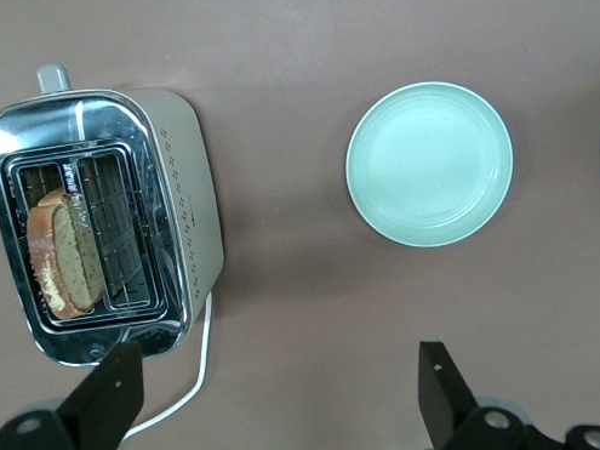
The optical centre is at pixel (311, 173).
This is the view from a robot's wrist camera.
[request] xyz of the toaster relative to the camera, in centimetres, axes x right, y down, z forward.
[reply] (-16.0, -1.9, 39.6)
